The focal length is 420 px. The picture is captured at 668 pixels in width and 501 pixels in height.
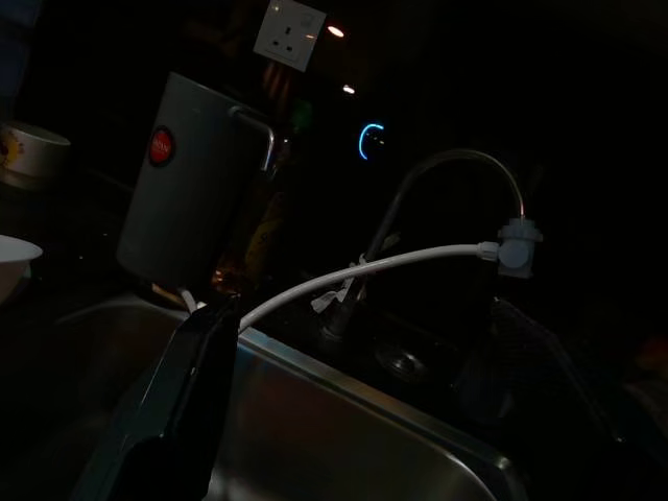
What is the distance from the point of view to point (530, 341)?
8.9 cm

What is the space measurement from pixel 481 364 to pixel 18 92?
703 millimetres

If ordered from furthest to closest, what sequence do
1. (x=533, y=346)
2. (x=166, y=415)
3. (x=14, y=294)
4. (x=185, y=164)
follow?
(x=185, y=164) > (x=14, y=294) > (x=533, y=346) > (x=166, y=415)

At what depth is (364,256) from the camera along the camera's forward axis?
0.548 m

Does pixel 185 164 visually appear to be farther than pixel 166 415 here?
Yes

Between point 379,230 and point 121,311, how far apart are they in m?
0.323

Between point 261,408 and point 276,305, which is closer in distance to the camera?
point 276,305

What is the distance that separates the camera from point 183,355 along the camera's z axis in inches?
2.93

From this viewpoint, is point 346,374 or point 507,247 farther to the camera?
point 346,374

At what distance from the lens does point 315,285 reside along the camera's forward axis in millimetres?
430

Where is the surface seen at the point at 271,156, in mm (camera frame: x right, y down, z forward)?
(-57, -79, 388)

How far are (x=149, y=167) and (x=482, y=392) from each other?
495 mm

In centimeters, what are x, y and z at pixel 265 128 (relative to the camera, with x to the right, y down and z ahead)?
(-6.6, -10.9, 40.7)

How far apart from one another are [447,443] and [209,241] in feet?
1.235

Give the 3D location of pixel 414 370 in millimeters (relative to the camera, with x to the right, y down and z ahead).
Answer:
(108, 172, 564)

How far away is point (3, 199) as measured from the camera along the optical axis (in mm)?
534

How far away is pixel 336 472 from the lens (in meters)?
0.507

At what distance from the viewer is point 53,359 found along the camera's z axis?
0.423 m

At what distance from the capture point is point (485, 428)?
0.527 metres

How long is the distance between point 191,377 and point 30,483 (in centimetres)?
51.2

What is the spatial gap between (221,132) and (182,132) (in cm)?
4.3

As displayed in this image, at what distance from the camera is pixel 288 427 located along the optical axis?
509mm

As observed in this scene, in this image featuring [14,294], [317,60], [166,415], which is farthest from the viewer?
[317,60]
